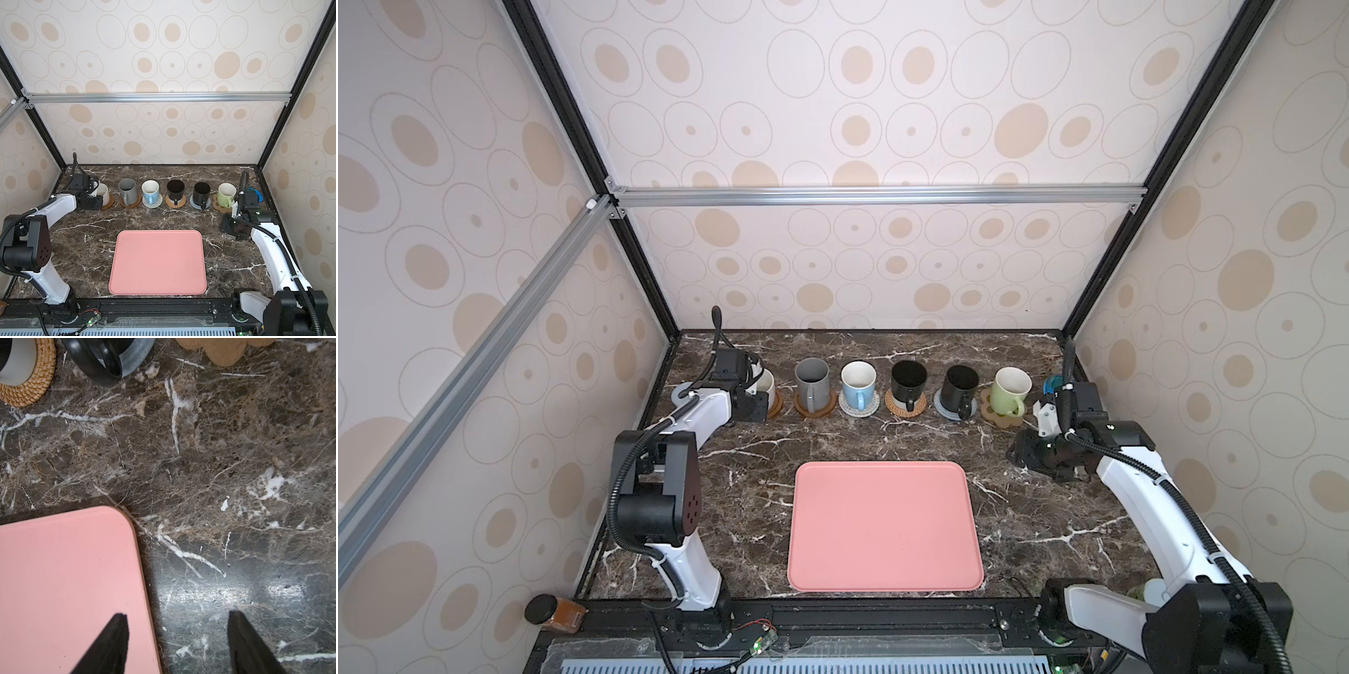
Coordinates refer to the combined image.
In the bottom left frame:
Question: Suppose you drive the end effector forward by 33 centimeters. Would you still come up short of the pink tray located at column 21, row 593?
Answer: nope

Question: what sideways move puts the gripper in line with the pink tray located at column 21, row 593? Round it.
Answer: left 21 centimeters

